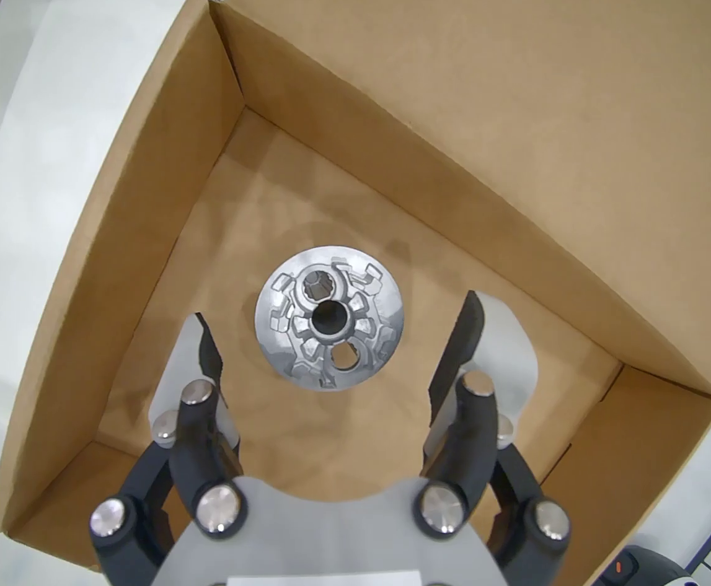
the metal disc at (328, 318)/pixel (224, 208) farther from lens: Pixel (224, 208).
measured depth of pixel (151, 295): 5.8 inches.
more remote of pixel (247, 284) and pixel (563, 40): Pixel (247, 284).
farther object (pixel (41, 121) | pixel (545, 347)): Pixel (545, 347).
